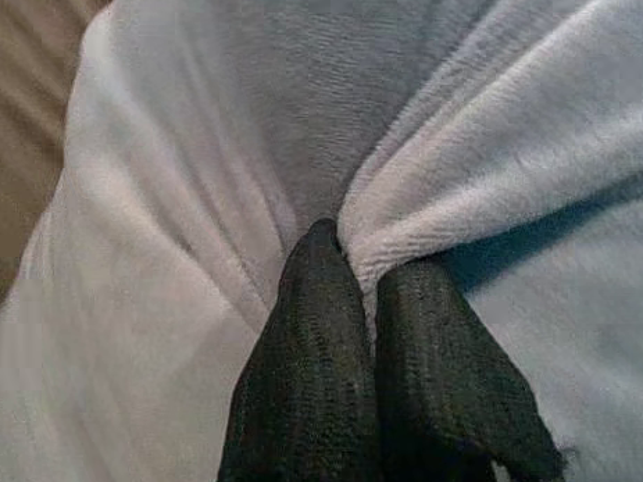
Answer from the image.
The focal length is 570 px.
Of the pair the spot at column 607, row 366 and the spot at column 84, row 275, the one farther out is the spot at column 84, row 275.
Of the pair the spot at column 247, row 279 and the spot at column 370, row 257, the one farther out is the spot at column 247, row 279.
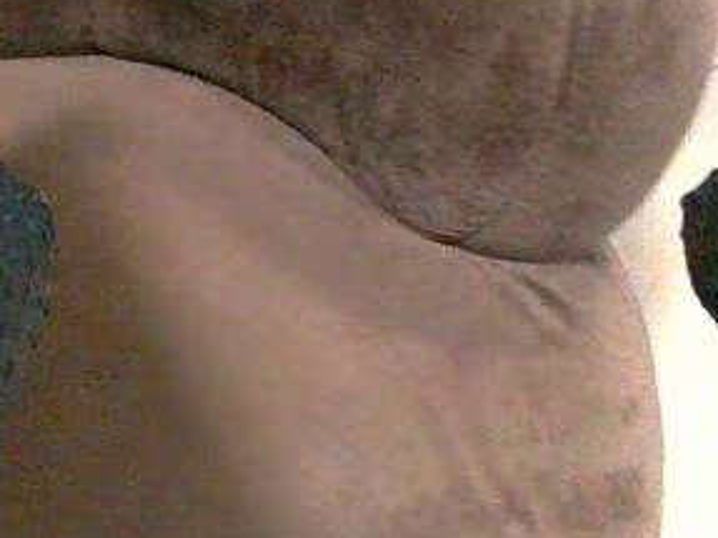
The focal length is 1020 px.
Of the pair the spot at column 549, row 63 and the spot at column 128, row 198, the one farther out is the spot at column 128, row 198.
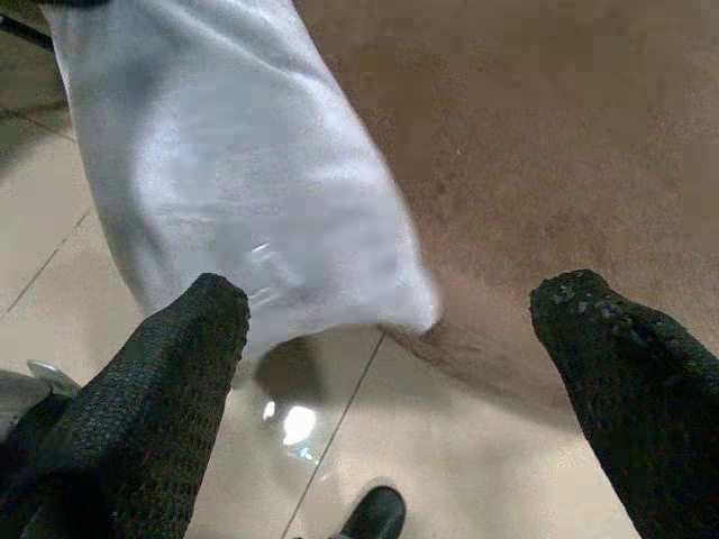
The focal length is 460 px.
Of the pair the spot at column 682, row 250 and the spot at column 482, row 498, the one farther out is the spot at column 482, row 498.
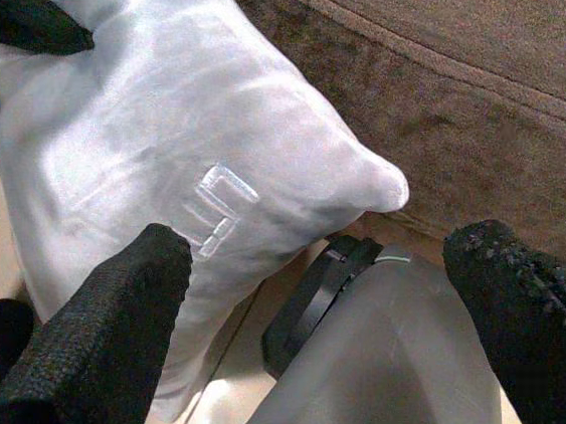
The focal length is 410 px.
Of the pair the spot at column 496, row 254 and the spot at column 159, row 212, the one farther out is the spot at column 159, row 212.
